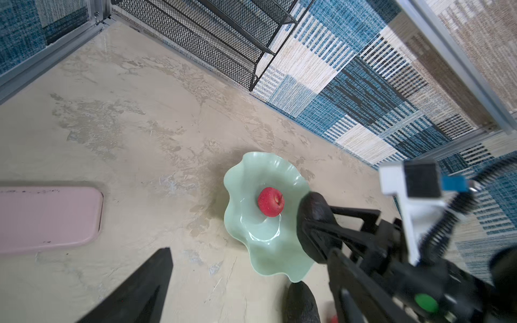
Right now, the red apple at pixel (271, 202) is 272 mm from the gripper tips.
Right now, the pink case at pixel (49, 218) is 257 mm from the gripper tips.
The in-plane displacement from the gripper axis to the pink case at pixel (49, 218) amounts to 228 mm left and 66 mm down.
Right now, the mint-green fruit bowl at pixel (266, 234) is 297 mm from the gripper tips.
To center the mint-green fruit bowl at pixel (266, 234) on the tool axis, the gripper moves 39 mm right and 214 mm down.
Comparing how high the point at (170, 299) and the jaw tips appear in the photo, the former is lower.
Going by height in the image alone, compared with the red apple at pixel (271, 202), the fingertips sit lower.
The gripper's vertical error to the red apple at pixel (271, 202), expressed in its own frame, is 150 mm down.
